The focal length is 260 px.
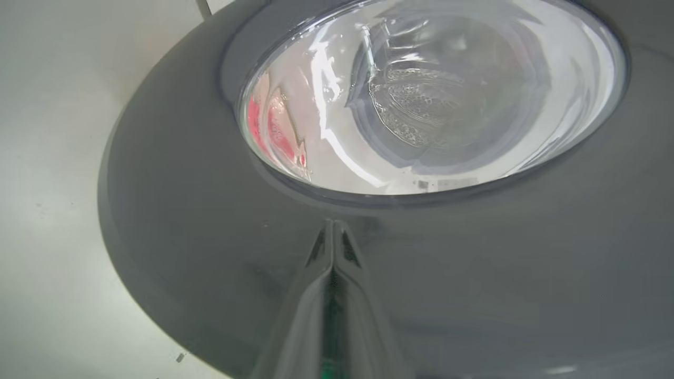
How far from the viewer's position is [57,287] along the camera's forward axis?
336 mm

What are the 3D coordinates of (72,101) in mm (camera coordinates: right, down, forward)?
(-390, -153, 350)

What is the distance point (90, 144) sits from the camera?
1.220ft

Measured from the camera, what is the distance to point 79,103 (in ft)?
1.175

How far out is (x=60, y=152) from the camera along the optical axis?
0.339 metres

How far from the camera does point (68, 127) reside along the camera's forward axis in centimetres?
34.6

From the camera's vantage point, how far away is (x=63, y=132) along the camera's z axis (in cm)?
34.1

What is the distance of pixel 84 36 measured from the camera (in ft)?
1.181

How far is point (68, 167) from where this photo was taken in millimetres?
348

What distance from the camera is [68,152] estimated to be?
13.65 inches
